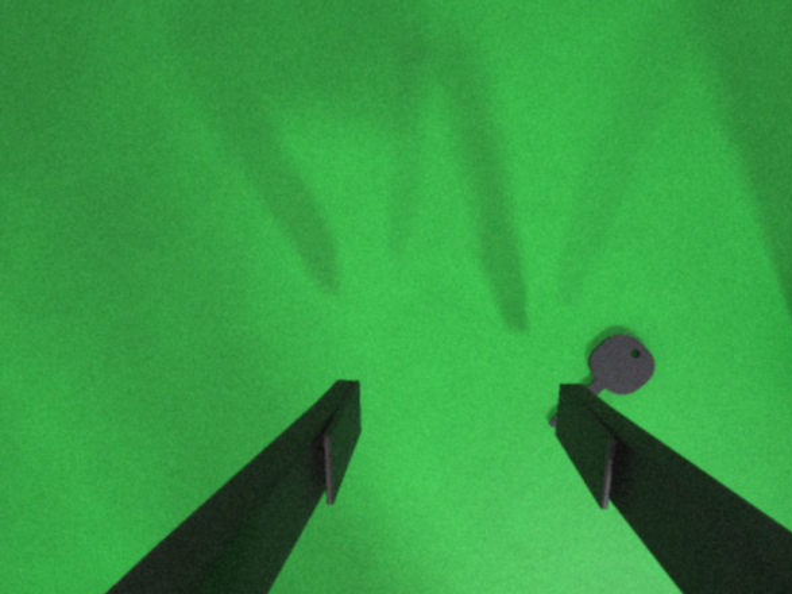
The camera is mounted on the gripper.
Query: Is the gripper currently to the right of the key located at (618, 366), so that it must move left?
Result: No
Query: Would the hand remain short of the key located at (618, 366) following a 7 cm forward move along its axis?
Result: No
